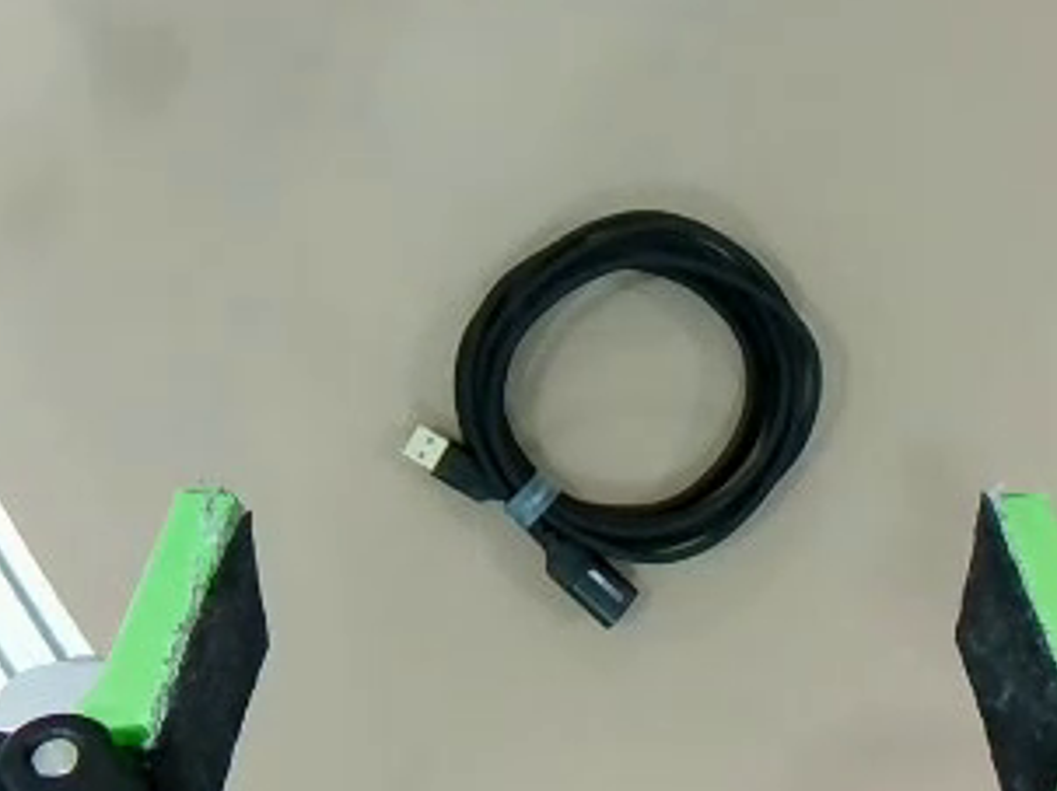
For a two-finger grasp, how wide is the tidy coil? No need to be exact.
12 cm.
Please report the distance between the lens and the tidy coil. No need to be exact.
45 cm.
